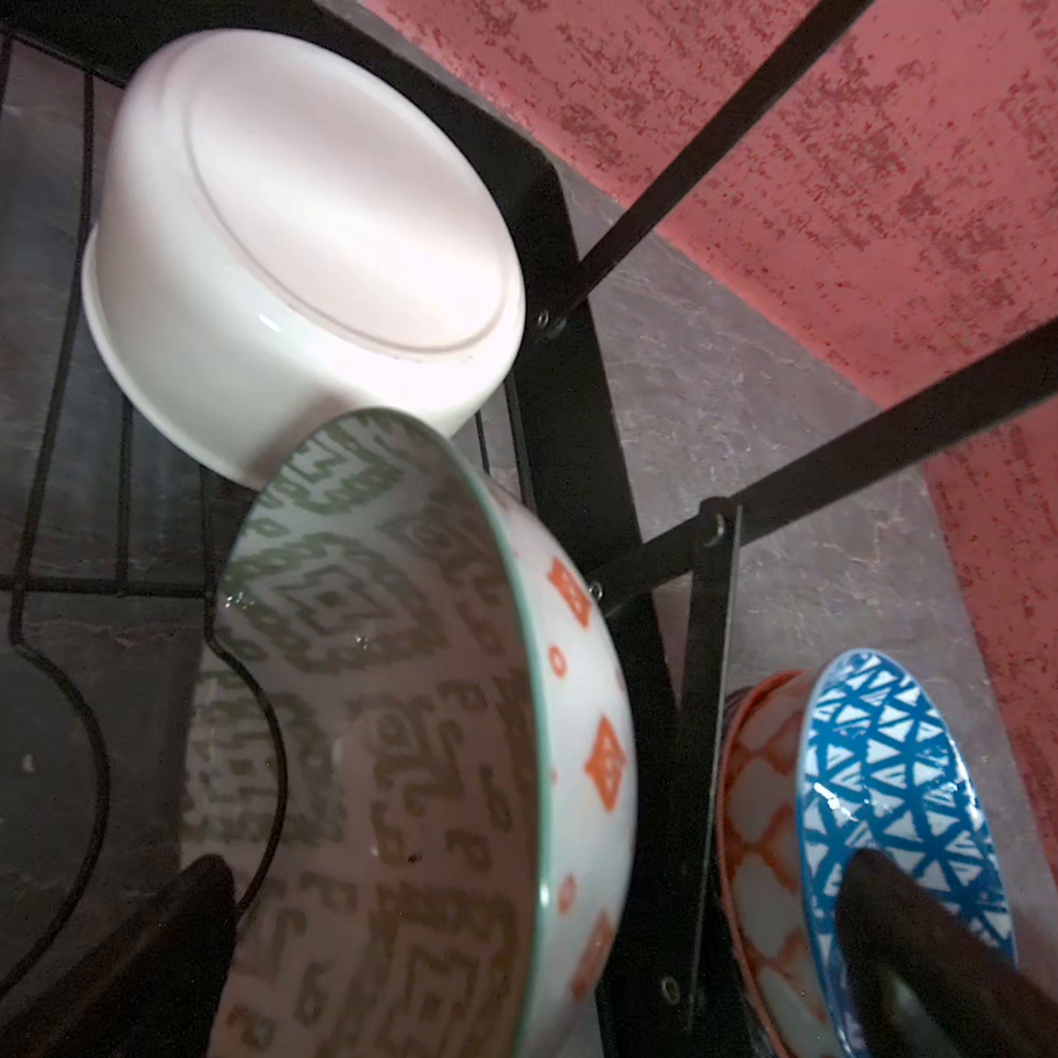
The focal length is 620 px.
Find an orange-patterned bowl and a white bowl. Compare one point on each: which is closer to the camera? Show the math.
Orange-patterned bowl: at (757, 776), depth ≈ 15.4 cm
White bowl: at (304, 273), depth ≈ 13.1 cm
Depths: 13.1 < 15.4
Closer: white bowl
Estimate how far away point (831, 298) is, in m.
0.52
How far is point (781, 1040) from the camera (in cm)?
13.8
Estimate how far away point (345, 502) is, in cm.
13.7
